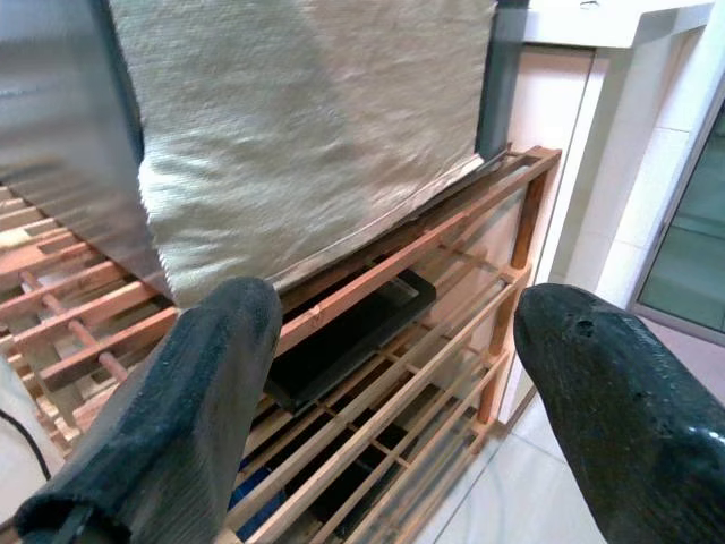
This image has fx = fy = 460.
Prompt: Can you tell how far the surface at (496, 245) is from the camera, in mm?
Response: 721 mm

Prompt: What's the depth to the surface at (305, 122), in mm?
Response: 269 mm

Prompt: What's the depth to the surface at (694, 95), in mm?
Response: 928 mm

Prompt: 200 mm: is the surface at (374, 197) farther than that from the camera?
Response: yes

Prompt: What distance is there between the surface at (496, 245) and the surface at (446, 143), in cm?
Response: 35.3 cm

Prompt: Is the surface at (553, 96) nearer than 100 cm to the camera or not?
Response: yes

